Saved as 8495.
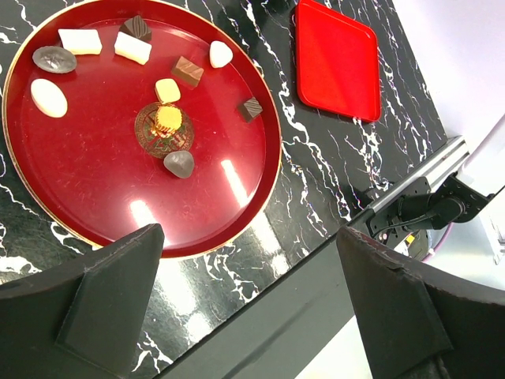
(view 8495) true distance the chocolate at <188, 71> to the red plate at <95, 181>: 17 centimeters
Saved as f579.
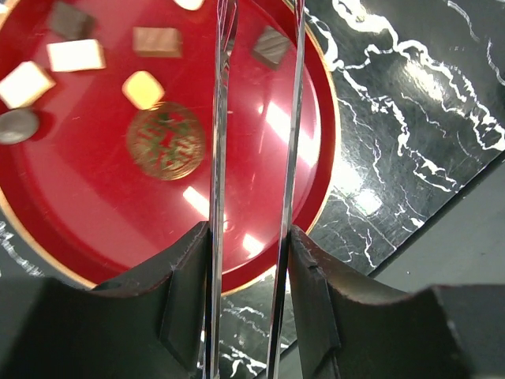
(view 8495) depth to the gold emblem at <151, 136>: 36 centimeters
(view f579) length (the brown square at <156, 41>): 4 centimeters
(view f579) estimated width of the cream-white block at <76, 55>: 2 centimeters
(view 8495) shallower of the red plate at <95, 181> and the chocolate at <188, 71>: the red plate
